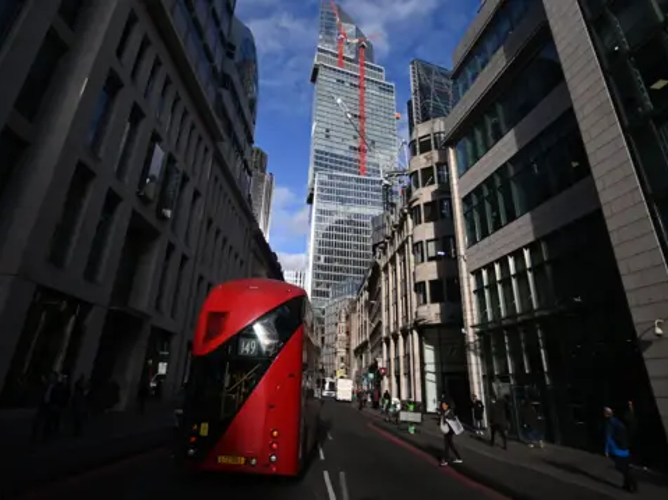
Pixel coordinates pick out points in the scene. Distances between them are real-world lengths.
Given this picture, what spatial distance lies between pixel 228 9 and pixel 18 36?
30566 mm

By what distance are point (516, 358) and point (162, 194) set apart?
81.4 feet

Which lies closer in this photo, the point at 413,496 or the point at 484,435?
the point at 413,496

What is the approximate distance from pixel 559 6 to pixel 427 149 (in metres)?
22.9

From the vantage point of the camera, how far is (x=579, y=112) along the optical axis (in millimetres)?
13958

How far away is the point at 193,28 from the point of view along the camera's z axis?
31.4 meters

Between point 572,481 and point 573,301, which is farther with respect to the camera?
point 573,301

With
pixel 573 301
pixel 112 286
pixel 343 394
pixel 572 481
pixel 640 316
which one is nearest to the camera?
pixel 572 481

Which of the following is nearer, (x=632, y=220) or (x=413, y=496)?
(x=413, y=496)

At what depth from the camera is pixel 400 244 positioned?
4146 cm

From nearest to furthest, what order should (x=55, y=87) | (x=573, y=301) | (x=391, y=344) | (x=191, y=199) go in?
(x=573, y=301), (x=55, y=87), (x=191, y=199), (x=391, y=344)

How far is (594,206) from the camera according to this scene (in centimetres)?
1403

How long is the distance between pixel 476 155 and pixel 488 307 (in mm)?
9515

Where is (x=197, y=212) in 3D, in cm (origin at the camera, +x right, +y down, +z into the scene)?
(-1242, -342, 3590)

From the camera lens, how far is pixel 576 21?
14.4m

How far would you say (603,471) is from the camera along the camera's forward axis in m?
10.6

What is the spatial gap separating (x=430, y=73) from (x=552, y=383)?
70.5 m

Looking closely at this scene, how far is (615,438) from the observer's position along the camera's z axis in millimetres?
8880

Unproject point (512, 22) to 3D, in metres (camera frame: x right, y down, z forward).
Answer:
(9.61, -12.21, 20.55)

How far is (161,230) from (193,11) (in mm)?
17641

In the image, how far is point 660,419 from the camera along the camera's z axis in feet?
35.9

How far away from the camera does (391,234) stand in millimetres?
46380

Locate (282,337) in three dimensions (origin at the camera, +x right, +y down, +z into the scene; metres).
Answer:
(-1.10, 1.90, 8.43)
